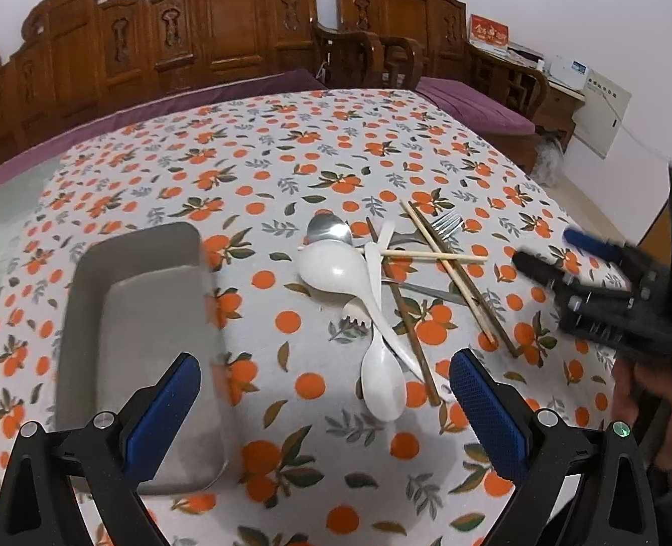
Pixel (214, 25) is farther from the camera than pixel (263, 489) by sixty-eight centimetres.
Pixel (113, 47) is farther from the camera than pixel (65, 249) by forty-five centimetres.
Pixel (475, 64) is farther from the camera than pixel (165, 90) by twenty-six centimetres.
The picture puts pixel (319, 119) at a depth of fifty-one centimetres.
